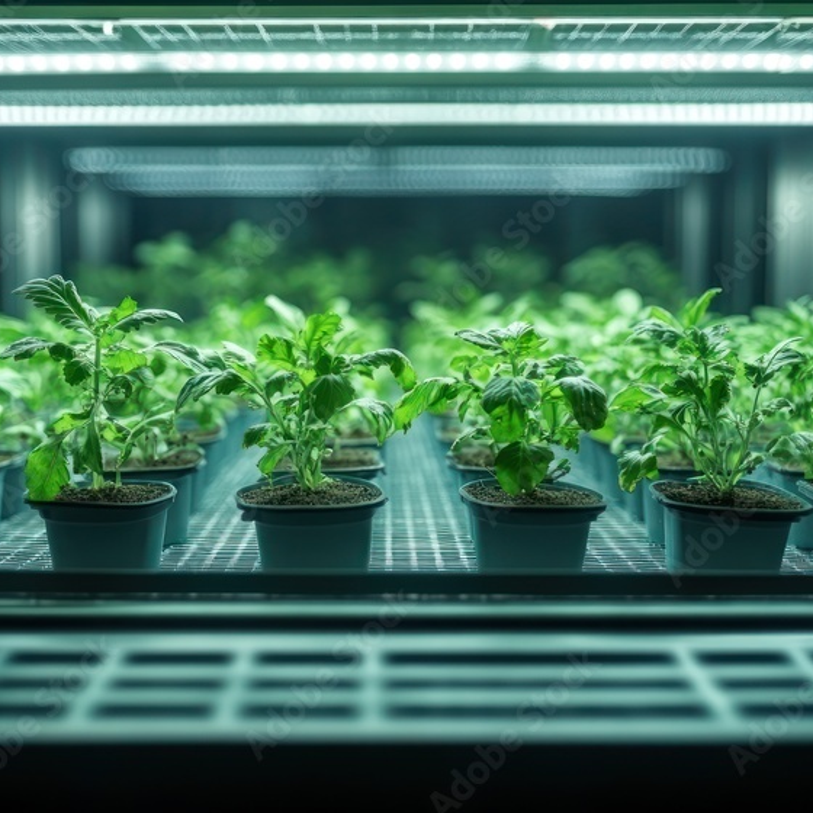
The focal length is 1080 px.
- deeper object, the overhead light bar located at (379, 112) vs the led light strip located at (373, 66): The overhead light bar.
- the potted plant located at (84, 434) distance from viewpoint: 689 millimeters.
